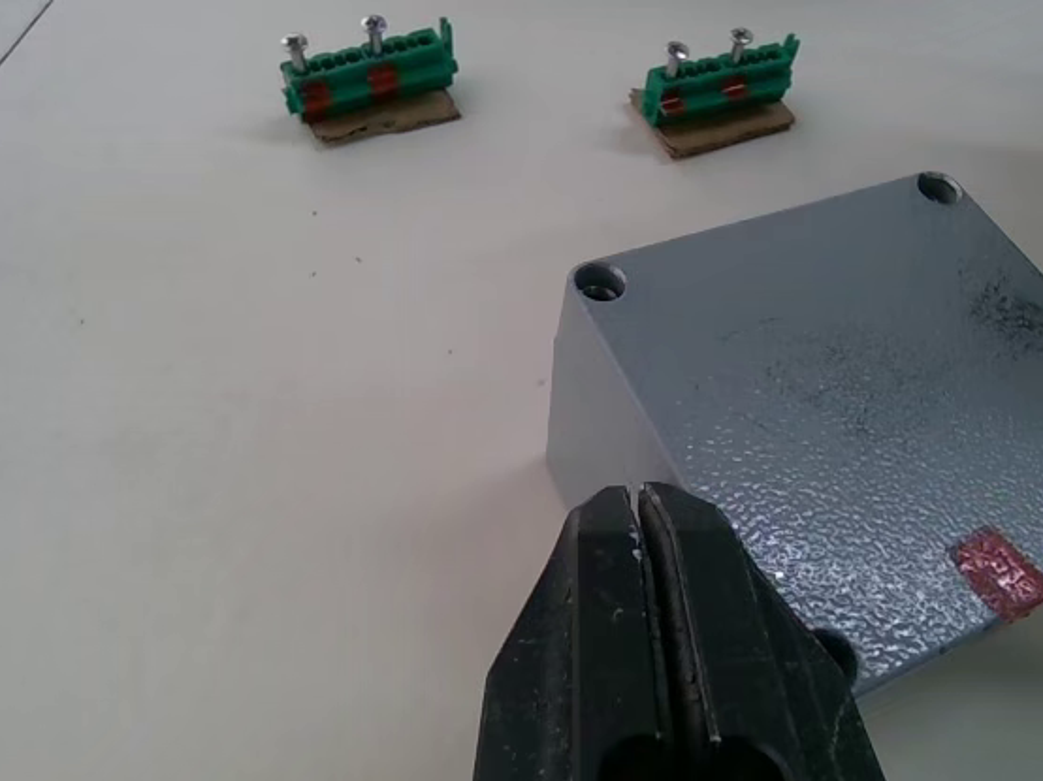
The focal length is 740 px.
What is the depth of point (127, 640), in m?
0.136
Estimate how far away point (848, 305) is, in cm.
11.8
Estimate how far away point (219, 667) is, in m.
0.135
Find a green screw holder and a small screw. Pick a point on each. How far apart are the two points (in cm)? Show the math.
Green screw holder: pixel (706, 85), depth ≈ 21.0 cm
Small screw: pixel (740, 36), depth ≈ 20.4 cm
Offset in the image plane ≈ 1.4 cm
Depth offset = 21.0 - 20.4 = 0.6 cm
Straight-line distance = sqrt(offset in the image plane^2 + depth offset^2) = sqrt(1.4^2 + 0.6^2) = 1.5 cm
